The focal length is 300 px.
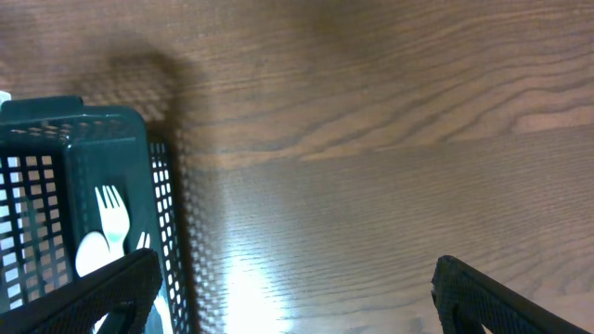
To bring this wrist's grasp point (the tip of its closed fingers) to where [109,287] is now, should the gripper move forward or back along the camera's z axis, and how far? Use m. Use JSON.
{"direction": "back", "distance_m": 0.020}

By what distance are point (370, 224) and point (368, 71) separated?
0.155 meters

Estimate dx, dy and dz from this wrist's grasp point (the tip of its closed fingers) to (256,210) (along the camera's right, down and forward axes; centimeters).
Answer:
(-3.8, 1.0, 20.8)

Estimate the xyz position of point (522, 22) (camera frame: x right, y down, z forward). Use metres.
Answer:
(0.233, -0.146, 0.304)

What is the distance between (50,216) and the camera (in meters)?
0.268

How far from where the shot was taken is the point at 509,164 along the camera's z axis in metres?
0.310

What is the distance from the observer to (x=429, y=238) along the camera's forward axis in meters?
0.311

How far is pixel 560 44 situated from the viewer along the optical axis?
1.003 ft

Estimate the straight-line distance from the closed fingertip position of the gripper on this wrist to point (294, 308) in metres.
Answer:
0.242

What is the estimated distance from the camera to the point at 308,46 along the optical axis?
11.70 inches

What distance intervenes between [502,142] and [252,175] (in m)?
0.259

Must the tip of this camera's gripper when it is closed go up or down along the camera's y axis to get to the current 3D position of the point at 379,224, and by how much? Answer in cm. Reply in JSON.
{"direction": "down", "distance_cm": 2.5}

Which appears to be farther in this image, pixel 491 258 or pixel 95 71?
pixel 491 258

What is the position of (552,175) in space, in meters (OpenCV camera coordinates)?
(0.271, 0.011, 0.312)

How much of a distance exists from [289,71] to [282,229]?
0.158 m

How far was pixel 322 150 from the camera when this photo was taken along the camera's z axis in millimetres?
302

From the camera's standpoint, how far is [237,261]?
0.305m

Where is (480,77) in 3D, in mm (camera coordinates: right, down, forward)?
(190, -90, 305)

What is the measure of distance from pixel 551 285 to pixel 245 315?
1.070 ft

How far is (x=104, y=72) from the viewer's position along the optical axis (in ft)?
0.955

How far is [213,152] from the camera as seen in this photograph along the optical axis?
0.981 ft

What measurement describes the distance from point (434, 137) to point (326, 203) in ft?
0.425

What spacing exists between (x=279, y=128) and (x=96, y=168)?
0.182 meters
